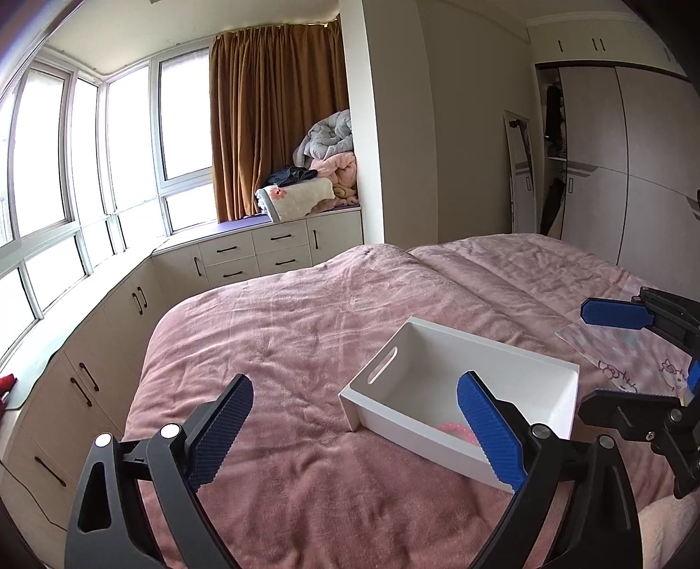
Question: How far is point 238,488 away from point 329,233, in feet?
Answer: 5.3 feet

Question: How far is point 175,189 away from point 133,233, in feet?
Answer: 1.9 feet

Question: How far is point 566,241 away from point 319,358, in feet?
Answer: 8.3 feet

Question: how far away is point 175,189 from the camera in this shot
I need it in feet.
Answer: 5.6 feet

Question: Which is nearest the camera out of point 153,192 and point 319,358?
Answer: point 319,358

